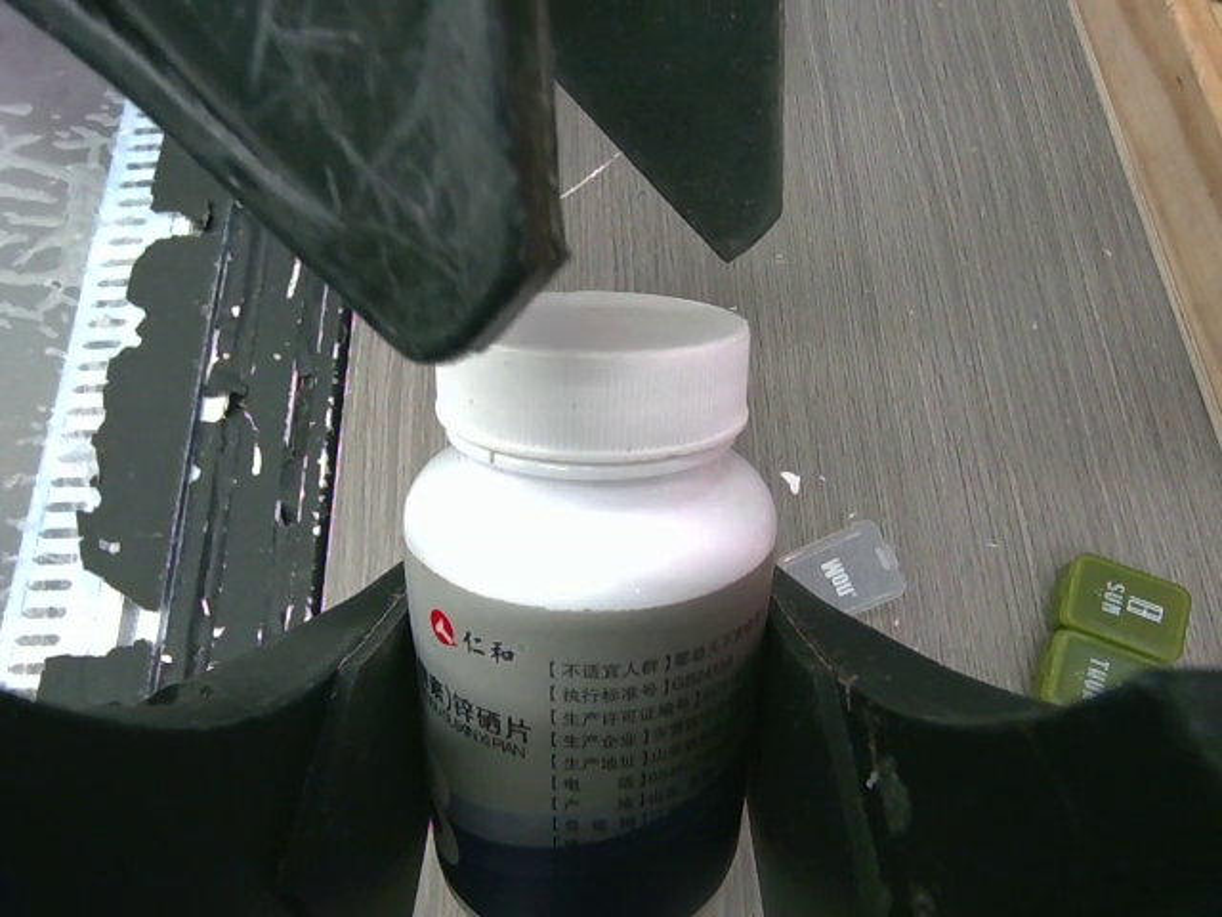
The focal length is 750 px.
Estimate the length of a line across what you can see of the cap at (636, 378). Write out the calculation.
Physical size ~ 3.9 cm
Edges: (438, 378), (747, 378)
Size in the image = 747 - 438 = 309 px
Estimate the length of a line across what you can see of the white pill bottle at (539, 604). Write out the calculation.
Physical size ~ 4.7 cm
Edges: (409, 604), (766, 604)
Size in the image = 766 - 409 = 357 px
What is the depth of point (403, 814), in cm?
10.7
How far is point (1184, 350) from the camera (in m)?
0.317
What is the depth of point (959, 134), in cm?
35.8
